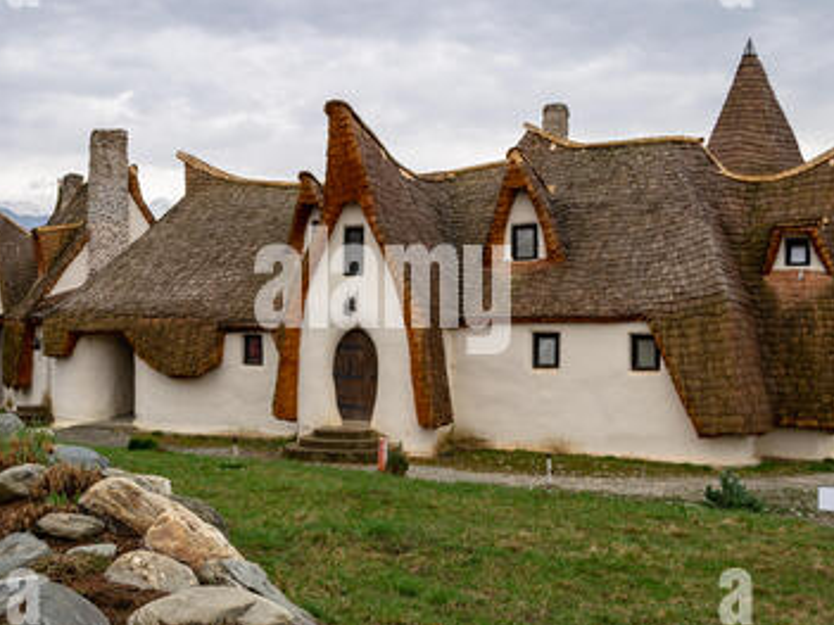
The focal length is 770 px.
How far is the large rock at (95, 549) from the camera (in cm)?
584.8
